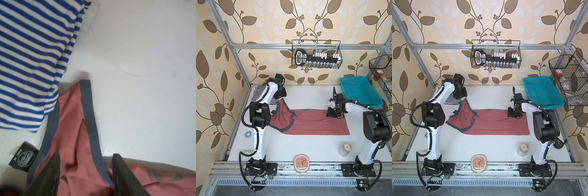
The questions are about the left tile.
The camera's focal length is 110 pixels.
Given the gripper's current pointing direction, how far ahead of the fingertips is the small black tag at [23, 157]? (Unit: m) Round it. Answer in JSON. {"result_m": 0.07}
For alignment with the small black tag at [23, 157], is a rightward move of the end effector required? Answer in JSON. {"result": false}
